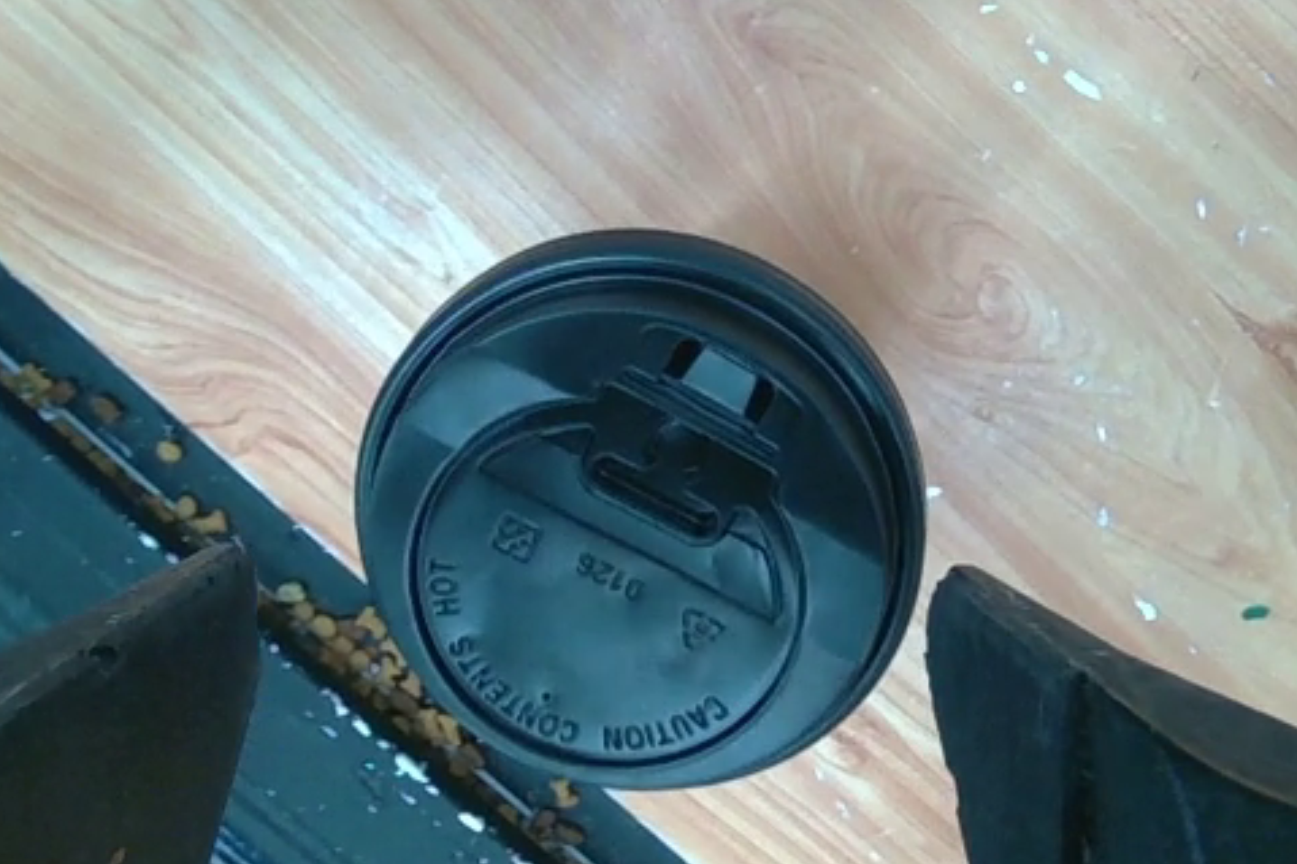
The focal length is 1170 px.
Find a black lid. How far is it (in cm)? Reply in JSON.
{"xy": [643, 488], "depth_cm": 16.7}
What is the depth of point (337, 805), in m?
0.34
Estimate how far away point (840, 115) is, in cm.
26.2
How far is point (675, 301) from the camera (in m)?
0.16
